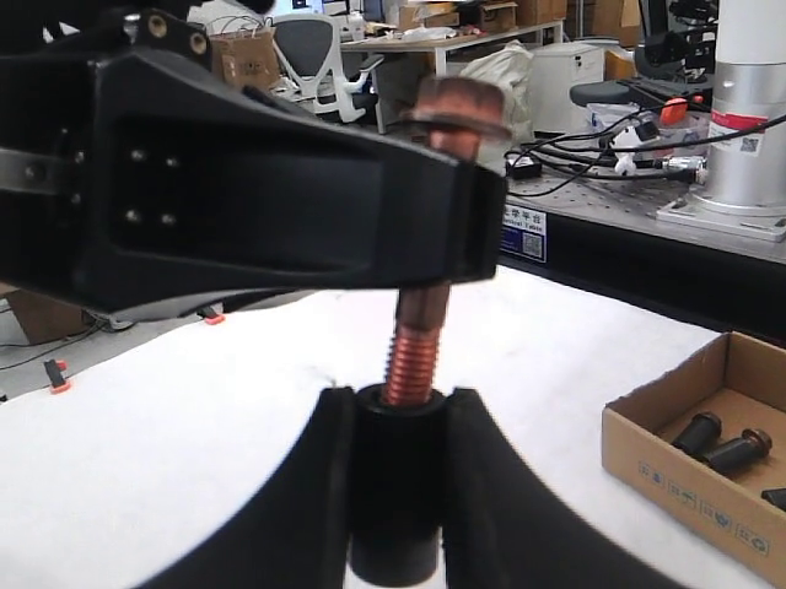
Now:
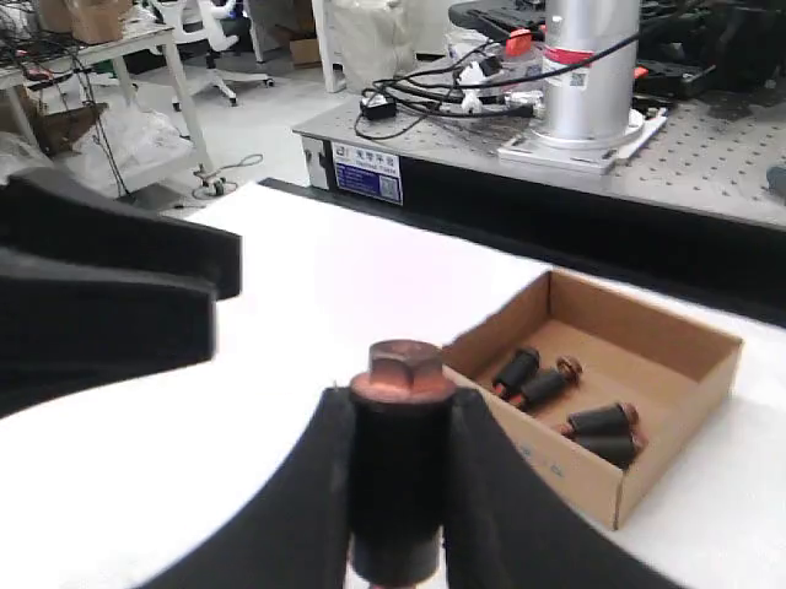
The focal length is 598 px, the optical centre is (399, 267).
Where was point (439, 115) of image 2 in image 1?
[588, 178]
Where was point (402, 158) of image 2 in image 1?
[550, 216]
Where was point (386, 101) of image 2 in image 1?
[532, 162]
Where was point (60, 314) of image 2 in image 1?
moved
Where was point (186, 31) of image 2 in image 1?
[320, 103]
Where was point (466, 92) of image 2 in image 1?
[619, 156]
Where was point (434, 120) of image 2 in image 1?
[582, 182]
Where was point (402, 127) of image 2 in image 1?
[549, 186]
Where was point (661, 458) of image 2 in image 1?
out of view
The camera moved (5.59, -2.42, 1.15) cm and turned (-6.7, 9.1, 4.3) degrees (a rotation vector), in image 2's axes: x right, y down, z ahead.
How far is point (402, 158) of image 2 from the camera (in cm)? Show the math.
In image 1: (550, 216)
Lens distortion: small
Corrected for the turn = (550, 216) rotated by (6.7, -9.1, -4.3) degrees = (447, 139)
Shift in x = 447 - 402 = 45 px
Pixels from centre = 447 - 399 = 48 px
Depth = (focal length * move right - pixels from centre * move ahead) / shift = (598 * 5.59 - 48 * 1.15) / 45 = (3342.82 - 55.2) / 45 = 3287.62 / 45 = 73.1 cm
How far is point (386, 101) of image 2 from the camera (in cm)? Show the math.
In image 1: (532, 162)
Lens distortion: small
Corrected for the turn = (532, 162) rotated by (6.7, -9.1, -4.3) degrees = (426, 85)
Shift in x = 426 - 386 = 40 px
Pixels from centre = 426 - 399 = 27 px
Depth = (focal length * move right - pixels from centre * move ahead) / shift = (598 * 5.59 - 27 * 1.15) / 40 = (3342.82 - 31.05) / 40 = 3311.77 / 40 = 82.8 cm
